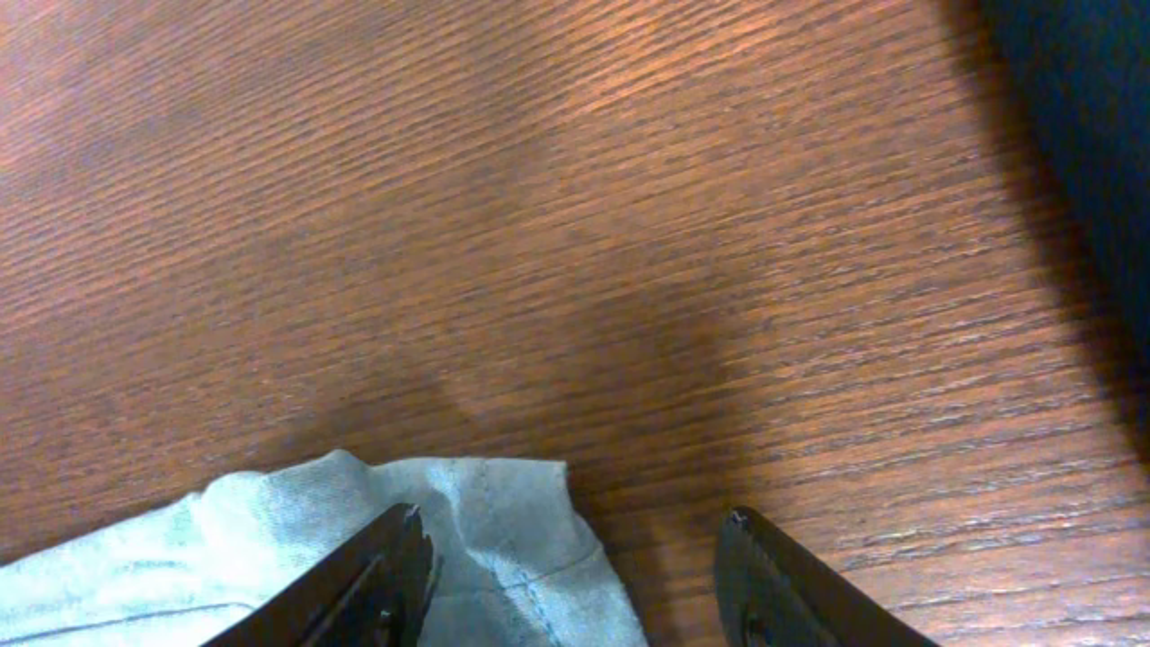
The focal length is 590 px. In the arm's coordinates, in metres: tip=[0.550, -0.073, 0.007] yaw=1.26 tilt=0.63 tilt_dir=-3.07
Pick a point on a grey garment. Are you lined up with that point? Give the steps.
Grey garment: pixel (169, 574)
Going straight down, the gripper lands at: (585, 523)
Offset right in the picture ≈ -0.098 m
Offset up in the picture ≈ -0.018 m
Picture right, in the arm's axes = (cos(yaw), sin(yaw)) = (cos(1.26), sin(1.26)) = (0.306, 0.952)
Picture up, in the arm's axes = (-sin(yaw), cos(yaw)) = (-0.952, 0.306)
Move = offset right · picture right + offset up · picture up = -0.098 · (0.306, 0.952) + (-0.018) · (-0.952, 0.306) = (-0.013, -0.099) m
New position = tip + move = (0.550, -0.073) + (-0.013, -0.099) = (0.537, -0.172) m
Length of the move = √((-0.013)² + (-0.099)²) = 0.100 m
Lined up (within 0.02 m)? 0.100 ≥ 0.02, so no
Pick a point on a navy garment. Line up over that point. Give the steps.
Navy garment: pixel (1071, 42)
Going straight down, the gripper lands at: (585, 523)
Offset right in the picture ≈ 0.077 m
Offset up in the picture ≈ 0.074 m
Picture right, in the arm's axes = (cos(yaw), sin(yaw)) = (cos(1.26), sin(1.26)) = (0.306, 0.952)
Picture up, in the arm's axes = (-sin(yaw), cos(yaw)) = (-0.952, 0.306)
Move = offset right · picture right + offset up · picture up = 0.077 · (0.306, 0.952) + 0.074 · (-0.952, 0.306) = (-0.047, 0.096) m
New position = tip + move = (0.550, -0.073) + (-0.047, 0.096) = (0.503, 0.023) m
Length of the move = √((-0.047)² + 0.096²) = 0.107 m
Lined up to begin with (within 0.02 m)? 0.107 ≥ 0.02, so no
